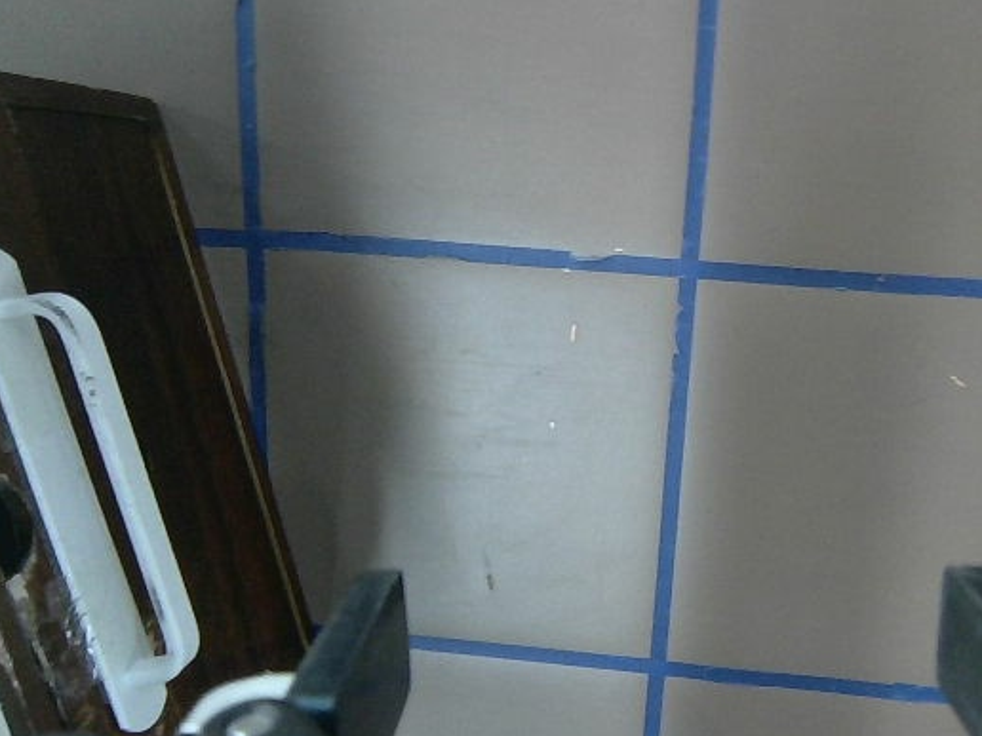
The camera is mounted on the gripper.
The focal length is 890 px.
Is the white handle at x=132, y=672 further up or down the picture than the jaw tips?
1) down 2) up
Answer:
1) down
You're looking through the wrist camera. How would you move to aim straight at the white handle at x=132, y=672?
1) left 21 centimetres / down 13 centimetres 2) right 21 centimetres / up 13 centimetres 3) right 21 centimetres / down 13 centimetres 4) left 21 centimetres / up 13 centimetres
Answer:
1) left 21 centimetres / down 13 centimetres
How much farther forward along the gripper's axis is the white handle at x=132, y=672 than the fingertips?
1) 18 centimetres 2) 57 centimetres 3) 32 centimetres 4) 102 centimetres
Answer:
1) 18 centimetres
